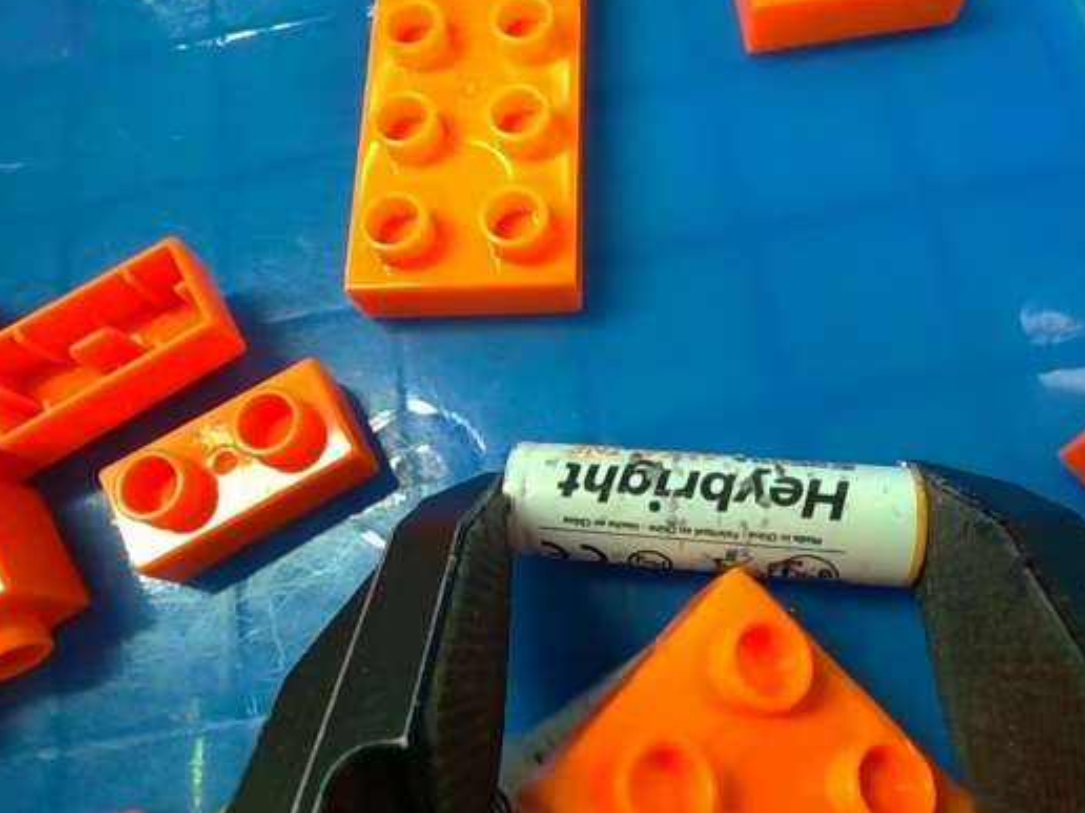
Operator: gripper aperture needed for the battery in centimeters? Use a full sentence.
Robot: The breadth of the battery is about 1.4 centimetres.
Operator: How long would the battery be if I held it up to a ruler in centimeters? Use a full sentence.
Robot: The physical length of the battery comes to roughly 4.8 centimetres.
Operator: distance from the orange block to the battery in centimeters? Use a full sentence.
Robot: Between the orange block and the battery, the distance is 2.6 centimetres.
